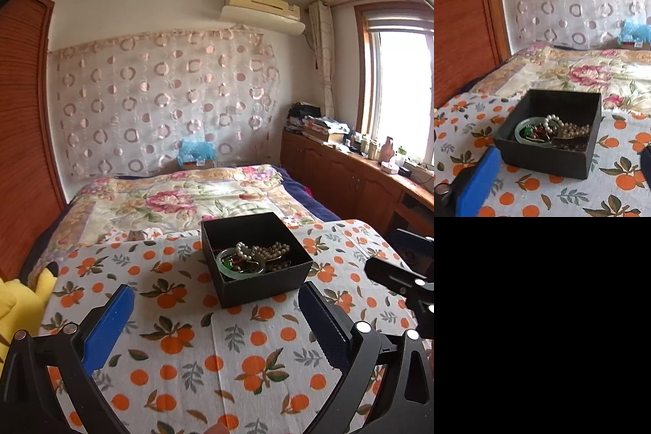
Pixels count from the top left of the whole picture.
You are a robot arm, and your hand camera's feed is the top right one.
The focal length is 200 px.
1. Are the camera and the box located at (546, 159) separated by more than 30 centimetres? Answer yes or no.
no
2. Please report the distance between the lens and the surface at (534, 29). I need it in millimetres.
The camera sees the surface at (534, 29) at a depth of 2173 millimetres.
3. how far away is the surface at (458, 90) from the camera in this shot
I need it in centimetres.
The surface at (458, 90) is at a depth of 111.4 centimetres.
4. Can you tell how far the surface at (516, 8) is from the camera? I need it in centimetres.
From the lens, the surface at (516, 8) is about 209.5 centimetres away.
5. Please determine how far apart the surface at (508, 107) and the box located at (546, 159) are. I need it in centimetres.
Taking depth into account, the surface at (508, 107) and the box located at (546, 159) are 20.4 centimetres apart.
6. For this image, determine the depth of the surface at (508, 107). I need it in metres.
The surface at (508, 107) has a depth from the camera of 0.420 metres.
